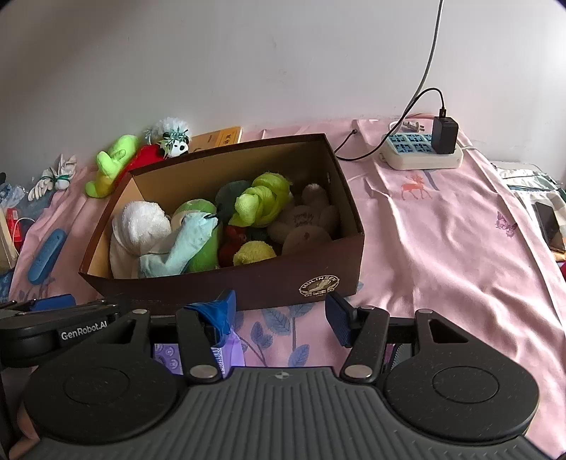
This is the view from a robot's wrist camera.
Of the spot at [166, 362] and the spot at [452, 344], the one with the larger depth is the spot at [166, 362].
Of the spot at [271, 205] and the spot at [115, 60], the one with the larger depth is the spot at [115, 60].
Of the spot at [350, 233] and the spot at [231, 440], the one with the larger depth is the spot at [350, 233].
